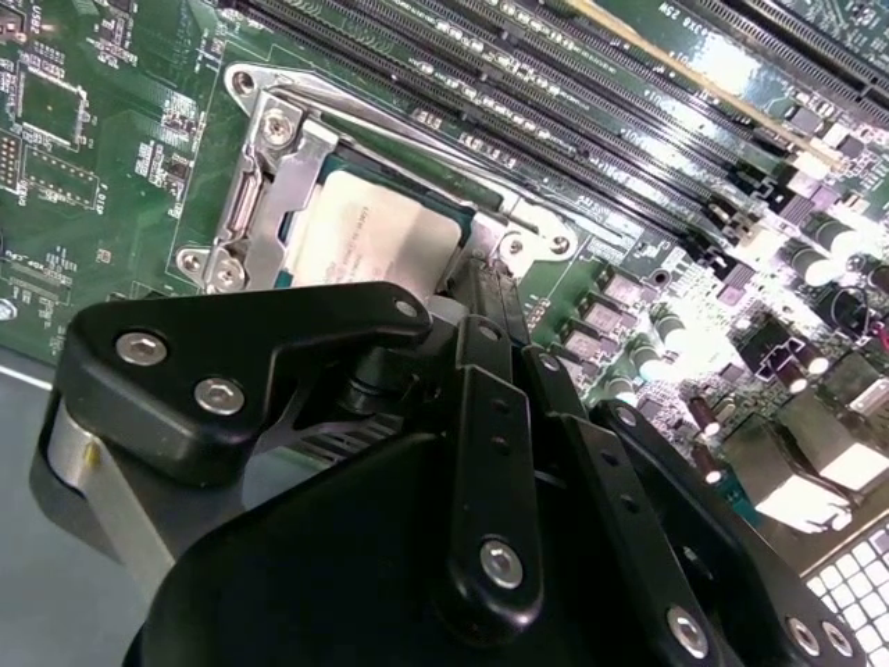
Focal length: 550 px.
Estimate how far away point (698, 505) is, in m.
0.103
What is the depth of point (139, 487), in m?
0.069
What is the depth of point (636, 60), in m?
0.131
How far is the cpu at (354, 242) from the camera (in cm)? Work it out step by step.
Actual size ~ 4.3 cm
Endpoints: (296, 219), (440, 277)
Size in the image = sqrt((440 - 296)**2 + (277 - 219)**2) = 155 px
Depth = focal length * actual size / size in the image = 550 * 4.3 / 155 = 15.3 cm
